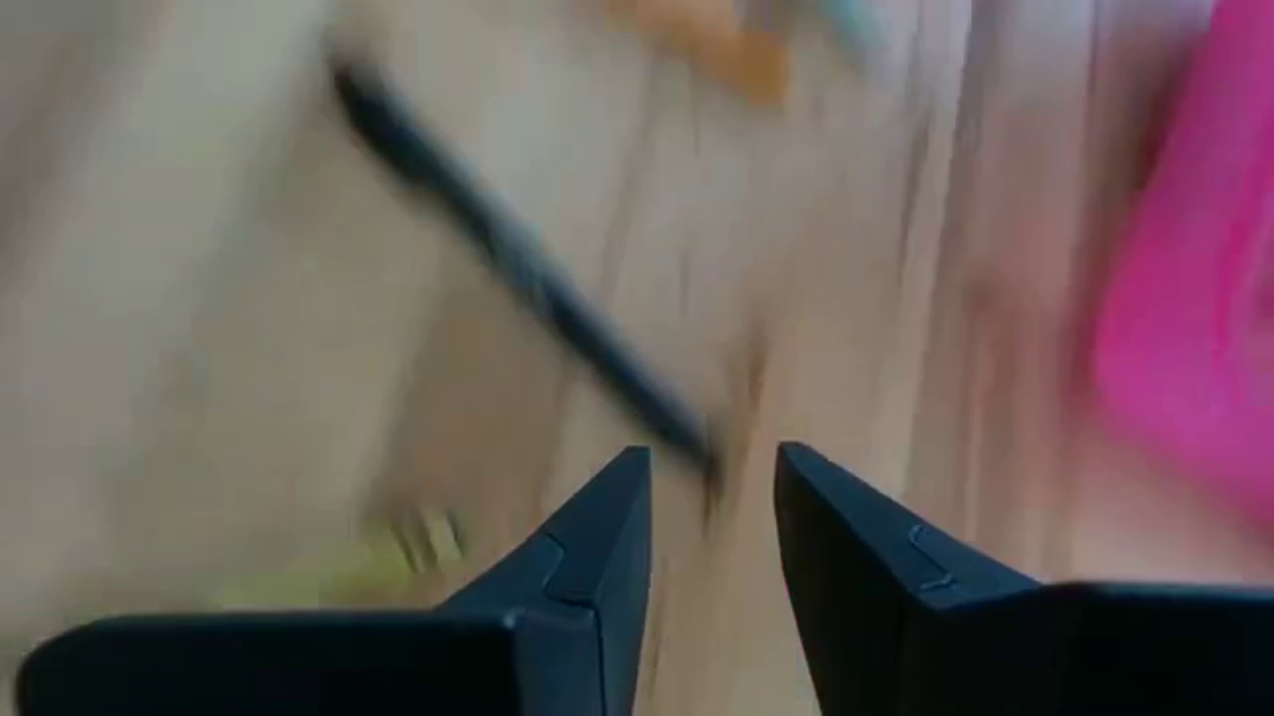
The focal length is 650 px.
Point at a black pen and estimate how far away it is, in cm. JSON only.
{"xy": [522, 259], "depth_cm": 16.1}
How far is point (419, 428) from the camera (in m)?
0.15
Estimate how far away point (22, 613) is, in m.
0.13
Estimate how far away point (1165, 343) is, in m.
0.17
